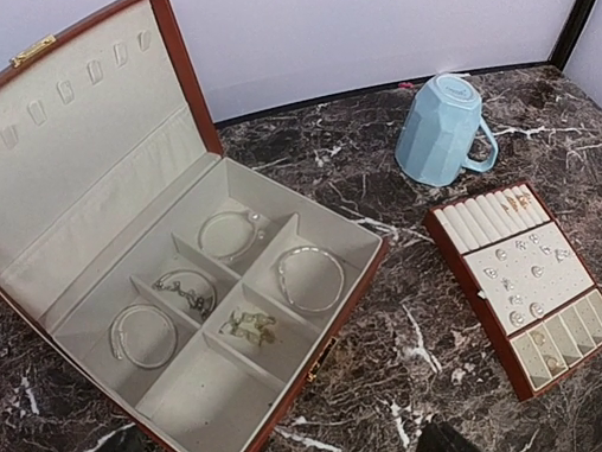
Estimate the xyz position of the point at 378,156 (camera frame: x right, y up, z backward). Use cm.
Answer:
(9.3, 8.4, -47.8)

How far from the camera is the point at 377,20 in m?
0.500

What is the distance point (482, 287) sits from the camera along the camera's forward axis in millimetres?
352

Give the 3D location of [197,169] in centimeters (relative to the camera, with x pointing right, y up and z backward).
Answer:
(-9.5, 5.3, -36.6)

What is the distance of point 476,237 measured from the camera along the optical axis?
0.390m

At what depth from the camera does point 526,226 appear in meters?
0.406

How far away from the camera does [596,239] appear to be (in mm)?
432

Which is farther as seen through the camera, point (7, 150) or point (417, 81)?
point (417, 81)

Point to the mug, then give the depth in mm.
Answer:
[441,133], 398 mm

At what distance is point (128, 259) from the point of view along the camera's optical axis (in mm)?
313

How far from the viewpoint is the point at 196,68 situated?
44.1 cm

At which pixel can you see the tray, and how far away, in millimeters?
(480, 224), 400 millimeters

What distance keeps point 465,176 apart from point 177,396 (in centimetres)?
40.0

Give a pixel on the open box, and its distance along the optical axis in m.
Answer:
(49, 128), 0.238 m

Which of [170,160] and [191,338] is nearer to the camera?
[191,338]

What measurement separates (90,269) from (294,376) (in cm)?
18.1

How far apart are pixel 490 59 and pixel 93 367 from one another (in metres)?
0.772

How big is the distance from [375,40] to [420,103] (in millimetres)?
180

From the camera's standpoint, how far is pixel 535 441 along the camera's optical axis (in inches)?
11.41

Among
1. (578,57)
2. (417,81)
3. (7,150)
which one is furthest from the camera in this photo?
(578,57)
